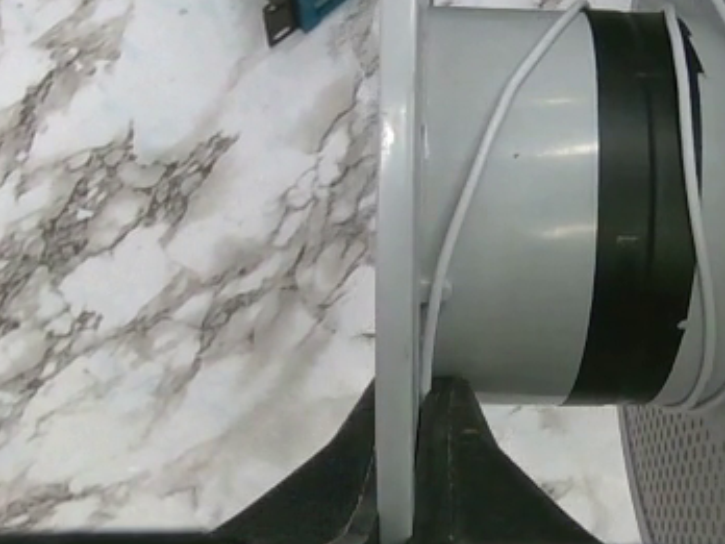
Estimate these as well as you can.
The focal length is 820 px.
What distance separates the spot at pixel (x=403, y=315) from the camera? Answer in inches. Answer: 3.4 inches
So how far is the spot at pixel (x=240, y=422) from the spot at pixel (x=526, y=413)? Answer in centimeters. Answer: 15.5 centimeters
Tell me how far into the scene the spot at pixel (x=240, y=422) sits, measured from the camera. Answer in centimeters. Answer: 44.1 centimeters
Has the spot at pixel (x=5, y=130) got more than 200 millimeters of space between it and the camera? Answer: yes
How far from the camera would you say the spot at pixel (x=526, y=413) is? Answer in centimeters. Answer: 44.4 centimeters
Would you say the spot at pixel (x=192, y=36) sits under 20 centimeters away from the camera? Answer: no
